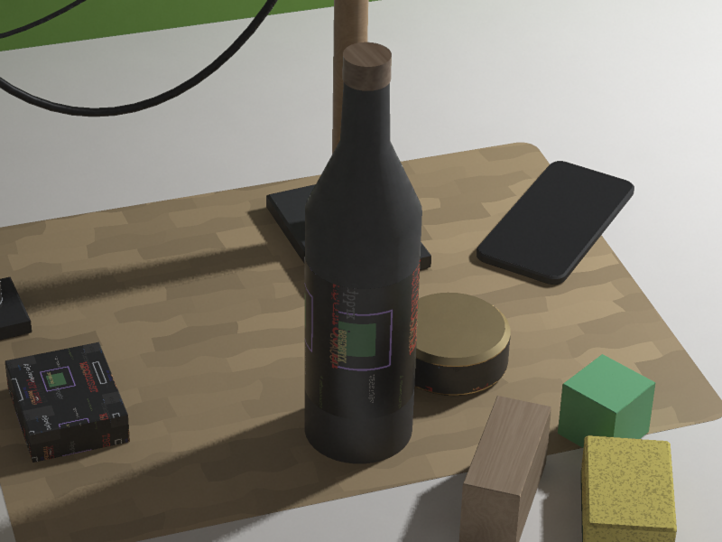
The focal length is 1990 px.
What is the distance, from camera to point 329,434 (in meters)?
1.356

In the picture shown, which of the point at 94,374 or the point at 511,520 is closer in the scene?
the point at 511,520

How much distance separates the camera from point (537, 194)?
1.620 metres

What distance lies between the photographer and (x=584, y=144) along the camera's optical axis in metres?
1.699

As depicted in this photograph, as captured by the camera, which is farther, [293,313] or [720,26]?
[720,26]

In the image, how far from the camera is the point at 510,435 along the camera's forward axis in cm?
131.2

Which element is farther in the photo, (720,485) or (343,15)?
(343,15)

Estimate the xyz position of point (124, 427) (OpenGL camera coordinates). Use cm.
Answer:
(-16.3, -10.8, -136.7)

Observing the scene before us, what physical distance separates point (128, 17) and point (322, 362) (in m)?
0.612

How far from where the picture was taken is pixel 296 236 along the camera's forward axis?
1.555m

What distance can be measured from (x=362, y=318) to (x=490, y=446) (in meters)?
0.120

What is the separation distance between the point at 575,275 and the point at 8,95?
1.772ft

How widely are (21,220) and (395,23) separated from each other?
1.480 ft

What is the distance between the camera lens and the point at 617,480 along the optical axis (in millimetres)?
1305

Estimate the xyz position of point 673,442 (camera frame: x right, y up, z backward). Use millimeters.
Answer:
(219, -120, -1389)

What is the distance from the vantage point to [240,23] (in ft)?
6.087

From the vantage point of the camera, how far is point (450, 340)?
1.420 meters
